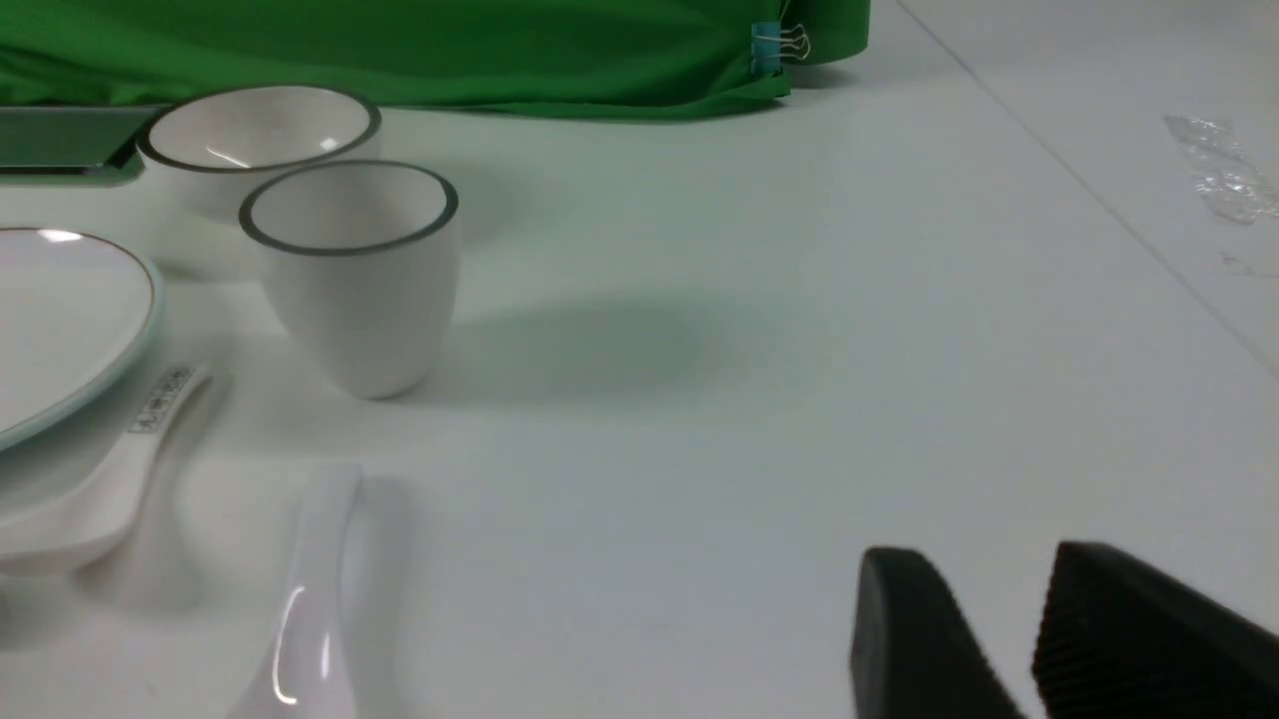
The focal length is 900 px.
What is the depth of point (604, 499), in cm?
33.1
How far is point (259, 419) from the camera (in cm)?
36.0
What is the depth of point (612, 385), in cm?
38.6
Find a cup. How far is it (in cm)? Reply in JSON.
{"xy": [348, 223], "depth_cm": 37.4}
